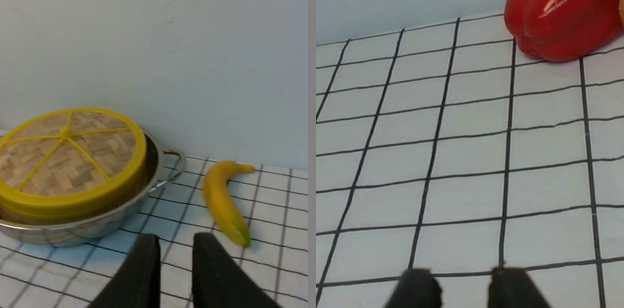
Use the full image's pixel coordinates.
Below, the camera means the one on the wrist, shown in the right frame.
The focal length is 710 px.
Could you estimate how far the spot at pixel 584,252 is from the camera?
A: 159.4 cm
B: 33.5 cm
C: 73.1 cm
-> B
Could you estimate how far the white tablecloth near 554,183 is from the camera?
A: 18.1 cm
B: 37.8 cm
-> B
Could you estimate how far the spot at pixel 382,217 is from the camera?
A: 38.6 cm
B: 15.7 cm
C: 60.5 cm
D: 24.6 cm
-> A
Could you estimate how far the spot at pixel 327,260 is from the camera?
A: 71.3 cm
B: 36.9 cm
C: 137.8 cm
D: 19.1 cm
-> B
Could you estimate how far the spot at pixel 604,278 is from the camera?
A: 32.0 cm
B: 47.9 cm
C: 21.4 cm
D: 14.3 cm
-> A
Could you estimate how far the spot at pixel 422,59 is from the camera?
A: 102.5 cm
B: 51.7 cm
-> B
